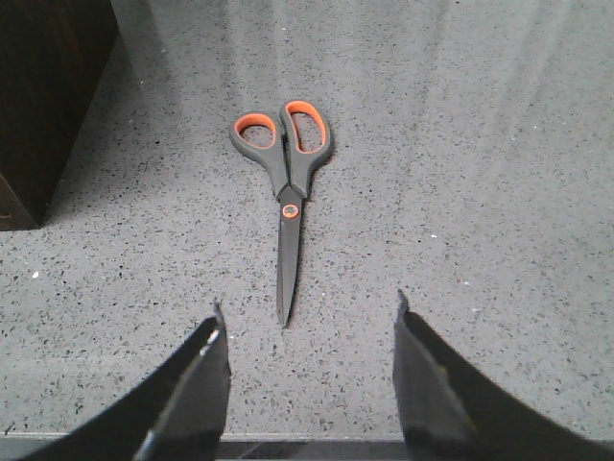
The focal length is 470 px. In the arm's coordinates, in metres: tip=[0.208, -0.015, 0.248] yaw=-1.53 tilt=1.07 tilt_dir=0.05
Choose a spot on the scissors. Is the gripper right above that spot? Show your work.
Scissors: at (285, 182)
Where the gripper would land: below the picture
Gap right in the picture ≈ -0.018 m
Gap up in the picture ≈ 0.183 m
Picture right, in the arm's axes = (cos(yaw), sin(yaw)) = (cos(-1.53), sin(-1.53)) = (0.041, -0.999)
Picture up, in the arm's axes = (-sin(yaw), cos(yaw)) = (0.999, 0.041)
Move = gap right · picture right + gap up · picture up = -0.018 · (0.041, -0.999) + 0.183 · (0.999, 0.041) = (0.182, 0.025) m
Target = tip + move = (0.208, -0.015) + (0.182, 0.025) = (0.390, 0.010) m
Length of the move = √(0.182² + 0.025²) = 0.184 m
Lined up (within 0.02 m)? 0.184 ≥ 0.02, so no
